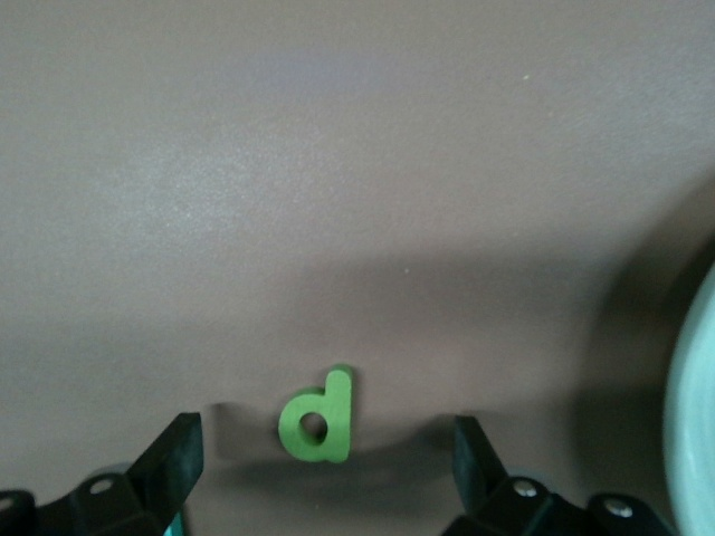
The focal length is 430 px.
| the spot at (421, 453) depth | 6 in. |
| the spot at (22, 400) depth | 6 in. |
| the spot at (69, 265) depth | 6 in. |
| the spot at (303, 202) depth | 6 in. |
| the spot at (589, 39) depth | 5 in. |
| the spot at (438, 496) depth | 6 in. |
